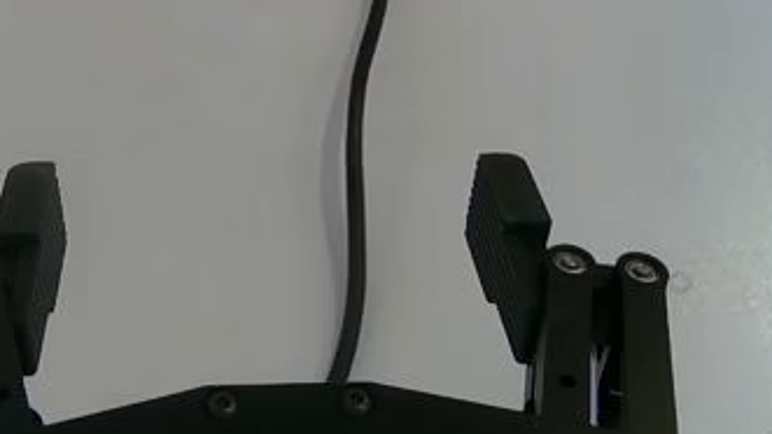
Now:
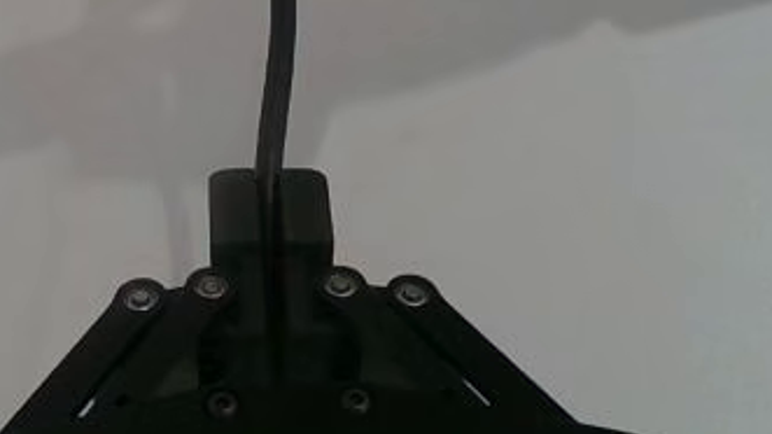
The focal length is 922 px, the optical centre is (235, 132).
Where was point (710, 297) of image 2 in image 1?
[543, 103]
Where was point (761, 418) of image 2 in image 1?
[571, 183]
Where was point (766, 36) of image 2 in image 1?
out of view
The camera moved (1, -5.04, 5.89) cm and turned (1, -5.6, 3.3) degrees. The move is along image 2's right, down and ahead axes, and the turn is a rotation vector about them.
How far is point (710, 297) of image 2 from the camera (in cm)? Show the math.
Same point in image 1: (543, 103)
Lens distortion: small
Without the rotation = (543, 103) rotated by (-1, 5.6, -3.3) degrees = (645, 97)
Disparity in y = 97 − 297 = -200 px
Pixels from centre = 97 − 132 = -35 px
Depth = (focal length × move down − pixels from centre × move ahead) ÷ disparity = (922 × (-5.04) − (-35) × 5.89) ÷ (-200) = (-4646.88 − (-206.15)) ÷ (-200) = -4440.73 ÷ (-200) = 22.2 cm
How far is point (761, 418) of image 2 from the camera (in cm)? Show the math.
Same point in image 1: (571, 183)
Lens distortion: small
Without the rotation = (571, 183) rotated by (-1, 5.6, -3.3) degrees = (681, 179)
Disparity in y = 179 − 418 = -239 px
Pixels from centre = 179 − 132 = 47 px
Depth = (focal length × move down − pixels from centre × move ahead) ÷ disparity = (922 × (-5.04) − 47 × 5.89) ÷ (-239) = (-4646.88 − 276.83) ÷ (-239) = -4923.71 ÷ (-239) = 20.6 cm
